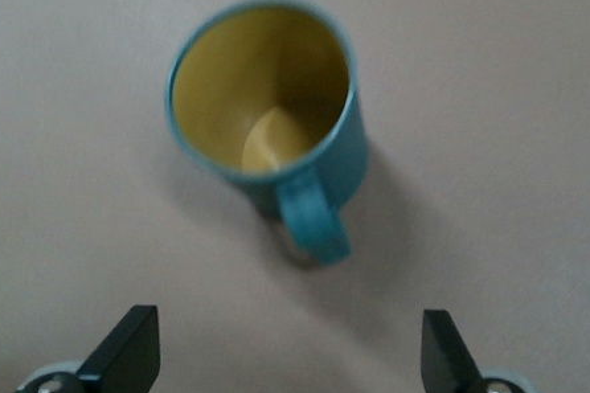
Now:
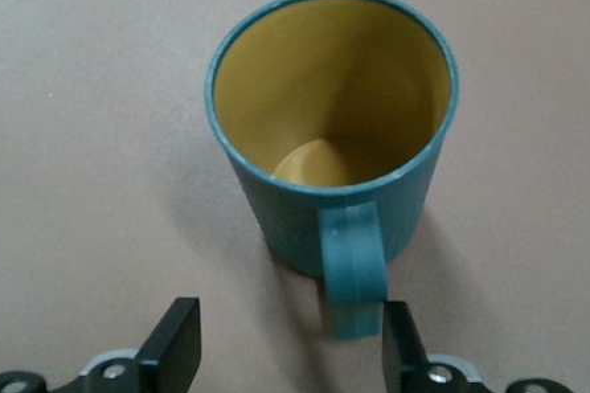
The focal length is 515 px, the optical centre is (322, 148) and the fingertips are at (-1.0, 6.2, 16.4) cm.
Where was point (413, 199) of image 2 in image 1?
[352, 149]
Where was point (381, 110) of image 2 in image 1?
[316, 75]
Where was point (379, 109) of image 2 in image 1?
[313, 75]
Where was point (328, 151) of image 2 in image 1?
[284, 116]
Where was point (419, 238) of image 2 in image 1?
[375, 170]
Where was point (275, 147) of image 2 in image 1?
[239, 123]
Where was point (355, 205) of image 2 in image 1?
[298, 177]
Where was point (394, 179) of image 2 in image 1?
[324, 148]
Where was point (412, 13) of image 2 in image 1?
[308, 12]
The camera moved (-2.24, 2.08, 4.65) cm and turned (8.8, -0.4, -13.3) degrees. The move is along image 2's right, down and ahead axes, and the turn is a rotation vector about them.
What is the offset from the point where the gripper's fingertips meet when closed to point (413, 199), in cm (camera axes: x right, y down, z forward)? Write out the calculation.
Match in image 1: (352, 149)
Lens distortion: small
With the camera's turn undone = (352, 149) rotated by (-8.8, 0.4, 13.3) degrees = (346, 235)
Disparity in x = 346 - 413 = -67 px
Pixels from centre = 346 - 322 = 24 px
Depth = (focal length * move right - pixels from centre * move ahead) / disparity = (515 * (-2.24) - 24 * 4.65) / (-67) = (-1153.6 - 111.6) / (-67) = -1265.2 / (-67) = 18.9 cm
Right of the camera = (x - centre x) * depth / focal length = (413 - 322) * 18.9 / 515 = 3.3 cm
Down from the camera = (y - centre y) * depth / focal length = (199 - 148) * 18.9 / 515 = 1.9 cm
From the fingertips = (right, down, depth) - fingertips = (3.3, 1.9, 18.9) - (-1.0, 6.2, 16.4) = (4.3, -4.3, 2.5) cm
Between the fingers? no
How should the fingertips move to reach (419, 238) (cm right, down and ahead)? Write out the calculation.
Match in image 1: (375, 170)
Lens distortion: small
With the camera's turn undone = (375, 170) rotated by (-8.8, 0.4, 13.3) degrees = (364, 262)
Disparity in x = 364 - 419 = -55 px
Pixels from centre = 364 - 322 = 42 px
Depth = (focal length * move right - pixels from centre * move ahead) / disparity = (515 * (-2.24) - 42 * 4.65) / (-55) = (-1153.6 - 195.3) / (-55) = -1348.9 / (-55) = 24.5 cm
Right of the camera = (x - centre x) * depth / focal length = (419 - 322) * 24.5 / 515 = 4.6 cm
Down from the camera = (y - centre y) * depth / focal length = (238 - 148) * 24.5 / 515 = 4.3 cm
From the fingertips = (right, down, depth) - fingertips = (4.6, 4.3, 24.5) - (-1.0, 6.2, 16.4) = (5.6, -1.9, 8.1) cm
Between the fingers? no
